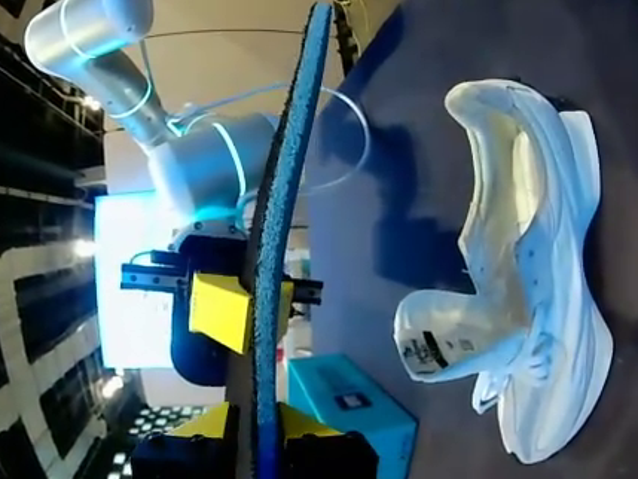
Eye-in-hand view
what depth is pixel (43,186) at About 3.60 m
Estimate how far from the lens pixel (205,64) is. About 1.96 m
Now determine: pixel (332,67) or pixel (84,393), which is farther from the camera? Pixel (84,393)
